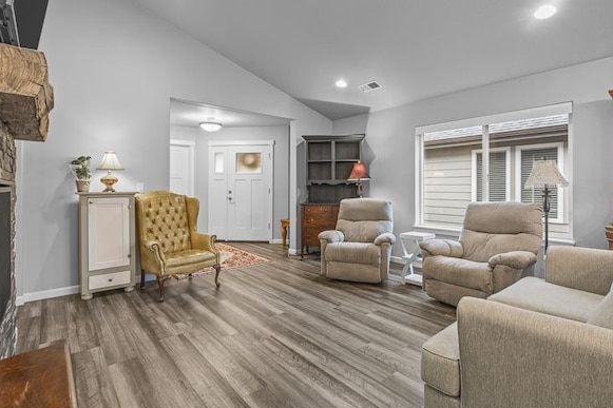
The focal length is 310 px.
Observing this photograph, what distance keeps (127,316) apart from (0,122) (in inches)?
76.6

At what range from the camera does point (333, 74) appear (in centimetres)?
426

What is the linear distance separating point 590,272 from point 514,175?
1.97 metres

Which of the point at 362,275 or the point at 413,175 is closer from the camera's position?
the point at 362,275

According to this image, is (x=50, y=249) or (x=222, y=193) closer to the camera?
(x=50, y=249)

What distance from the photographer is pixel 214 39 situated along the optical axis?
13.5 feet

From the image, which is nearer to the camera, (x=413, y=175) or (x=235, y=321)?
(x=235, y=321)

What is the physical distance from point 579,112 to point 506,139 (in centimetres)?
74

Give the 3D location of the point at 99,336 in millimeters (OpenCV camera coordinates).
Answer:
(-1598, 1026, 2402)

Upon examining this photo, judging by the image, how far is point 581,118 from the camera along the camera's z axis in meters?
3.18

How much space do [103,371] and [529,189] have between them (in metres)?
4.41

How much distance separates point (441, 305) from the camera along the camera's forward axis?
309 centimetres

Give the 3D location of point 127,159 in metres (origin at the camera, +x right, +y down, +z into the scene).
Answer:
(-2.15, -0.53, 3.69)

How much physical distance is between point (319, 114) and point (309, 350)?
14.0 ft

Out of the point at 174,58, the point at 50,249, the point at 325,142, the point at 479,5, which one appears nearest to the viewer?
the point at 479,5

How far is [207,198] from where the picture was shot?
22.0 feet

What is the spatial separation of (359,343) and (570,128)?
10.2ft

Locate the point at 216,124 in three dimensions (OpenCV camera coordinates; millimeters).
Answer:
(-1593, -1404, 5500)

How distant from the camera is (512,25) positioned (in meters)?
2.82

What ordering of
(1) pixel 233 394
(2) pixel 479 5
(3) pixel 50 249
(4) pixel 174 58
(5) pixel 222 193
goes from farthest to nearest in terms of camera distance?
1. (5) pixel 222 193
2. (4) pixel 174 58
3. (3) pixel 50 249
4. (2) pixel 479 5
5. (1) pixel 233 394

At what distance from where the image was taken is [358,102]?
4914 millimetres

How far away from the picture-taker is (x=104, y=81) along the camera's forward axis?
11.5ft

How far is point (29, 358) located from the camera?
0.82 meters
